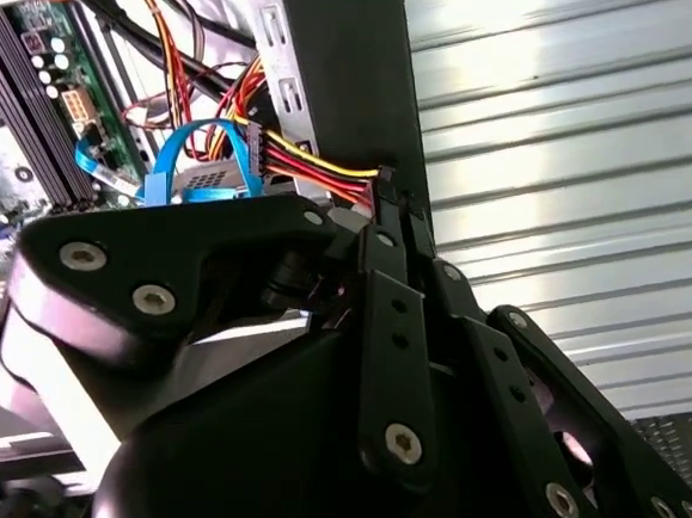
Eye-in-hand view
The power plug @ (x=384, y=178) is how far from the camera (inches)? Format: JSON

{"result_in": 6}

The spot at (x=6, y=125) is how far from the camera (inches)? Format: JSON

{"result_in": 13}

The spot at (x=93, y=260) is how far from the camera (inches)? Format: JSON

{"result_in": 3}

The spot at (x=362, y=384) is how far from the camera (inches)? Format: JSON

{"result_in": 3}

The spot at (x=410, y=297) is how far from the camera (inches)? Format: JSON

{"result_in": 4}

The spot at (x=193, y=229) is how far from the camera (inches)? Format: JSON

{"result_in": 4}

